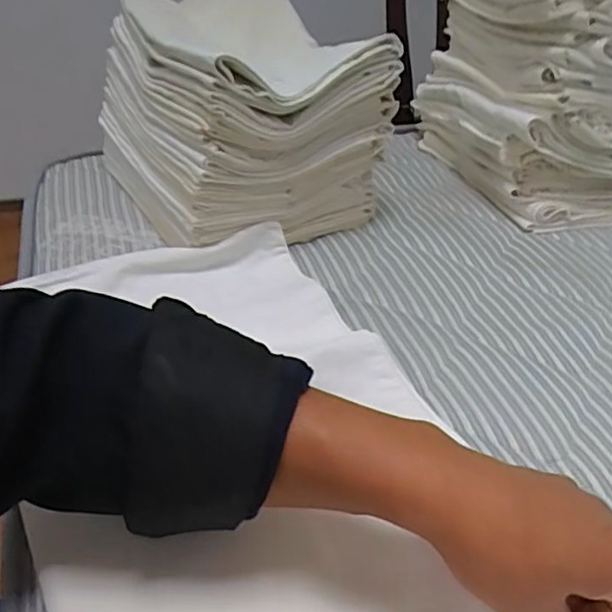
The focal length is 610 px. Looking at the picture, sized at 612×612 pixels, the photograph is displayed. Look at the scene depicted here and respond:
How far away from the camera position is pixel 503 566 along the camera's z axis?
0.891 ft

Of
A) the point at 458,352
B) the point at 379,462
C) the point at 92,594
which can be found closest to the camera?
the point at 379,462

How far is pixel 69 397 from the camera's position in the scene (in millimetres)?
266

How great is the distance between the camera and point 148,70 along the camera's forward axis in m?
0.460

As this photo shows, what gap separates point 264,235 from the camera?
1.722ft

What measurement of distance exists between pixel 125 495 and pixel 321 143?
319 mm

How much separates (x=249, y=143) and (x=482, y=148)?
0.278m

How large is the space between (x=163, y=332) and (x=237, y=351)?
0.037 meters

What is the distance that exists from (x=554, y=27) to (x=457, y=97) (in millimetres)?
147

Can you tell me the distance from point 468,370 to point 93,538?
29.0 centimetres

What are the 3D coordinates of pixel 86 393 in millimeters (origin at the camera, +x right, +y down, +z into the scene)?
(-96, 38, 266)

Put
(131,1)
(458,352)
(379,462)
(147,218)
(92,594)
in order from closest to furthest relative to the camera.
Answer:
1. (379,462)
2. (92,594)
3. (131,1)
4. (458,352)
5. (147,218)

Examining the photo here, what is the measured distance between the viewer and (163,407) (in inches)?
10.81

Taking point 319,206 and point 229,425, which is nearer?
point 229,425

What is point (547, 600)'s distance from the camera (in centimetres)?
28.4

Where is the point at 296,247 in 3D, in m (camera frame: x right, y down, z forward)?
(-0.008, -0.052, 0.550)

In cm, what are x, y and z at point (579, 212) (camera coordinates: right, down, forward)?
(26.4, -9.0, 60.1)

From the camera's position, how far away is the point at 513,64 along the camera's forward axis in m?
0.583

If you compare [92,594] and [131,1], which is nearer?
[92,594]

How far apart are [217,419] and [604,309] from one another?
391 millimetres

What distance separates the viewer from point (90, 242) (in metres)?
0.535

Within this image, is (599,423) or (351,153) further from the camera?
(351,153)

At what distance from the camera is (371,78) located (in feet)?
1.552
